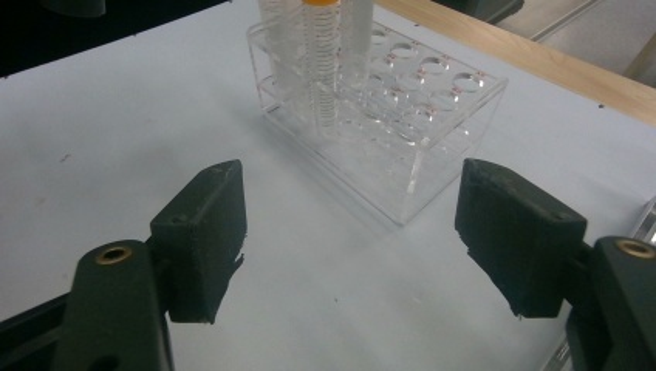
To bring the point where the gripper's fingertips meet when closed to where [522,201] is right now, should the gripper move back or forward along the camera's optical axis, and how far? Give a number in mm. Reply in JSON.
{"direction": "back", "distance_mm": 35}

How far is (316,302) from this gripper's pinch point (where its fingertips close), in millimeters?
94

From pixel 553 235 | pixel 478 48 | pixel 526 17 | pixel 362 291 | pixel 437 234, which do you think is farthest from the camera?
pixel 526 17

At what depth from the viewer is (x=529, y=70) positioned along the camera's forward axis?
0.359m

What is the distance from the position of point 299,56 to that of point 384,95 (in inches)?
2.41

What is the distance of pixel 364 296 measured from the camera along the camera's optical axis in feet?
0.619

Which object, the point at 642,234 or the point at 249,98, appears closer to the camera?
the point at 642,234

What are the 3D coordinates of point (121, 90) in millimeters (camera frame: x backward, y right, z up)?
(-309, -190, 89)

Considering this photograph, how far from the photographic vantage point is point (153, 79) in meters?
0.319

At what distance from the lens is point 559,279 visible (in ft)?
0.244

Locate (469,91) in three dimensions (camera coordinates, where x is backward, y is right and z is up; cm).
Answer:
(-18.9, 8.0, 5.3)

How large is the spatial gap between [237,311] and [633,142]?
31.5cm

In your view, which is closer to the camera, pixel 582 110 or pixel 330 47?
pixel 330 47

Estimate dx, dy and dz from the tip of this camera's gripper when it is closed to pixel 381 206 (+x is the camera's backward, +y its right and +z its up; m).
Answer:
(-0.114, 0.028, -0.005)

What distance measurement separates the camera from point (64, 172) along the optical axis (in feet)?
0.813

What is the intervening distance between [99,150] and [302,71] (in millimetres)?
176

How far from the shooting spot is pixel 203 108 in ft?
0.954

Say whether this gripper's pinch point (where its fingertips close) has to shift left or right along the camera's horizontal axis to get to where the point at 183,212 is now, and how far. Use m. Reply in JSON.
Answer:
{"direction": "left", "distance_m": 0.040}

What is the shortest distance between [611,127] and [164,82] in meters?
0.390

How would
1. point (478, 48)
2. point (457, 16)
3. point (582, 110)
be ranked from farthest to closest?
point (457, 16) > point (478, 48) > point (582, 110)

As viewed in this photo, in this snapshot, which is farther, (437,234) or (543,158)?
(543,158)

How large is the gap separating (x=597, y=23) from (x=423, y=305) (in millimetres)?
2365

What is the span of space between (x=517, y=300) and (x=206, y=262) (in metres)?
0.073

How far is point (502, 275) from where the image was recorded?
0.085 meters

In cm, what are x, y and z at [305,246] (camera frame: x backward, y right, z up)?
(-20.8, -1.3, -3.7)

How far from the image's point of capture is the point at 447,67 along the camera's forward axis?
204 mm

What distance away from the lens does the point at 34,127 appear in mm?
278
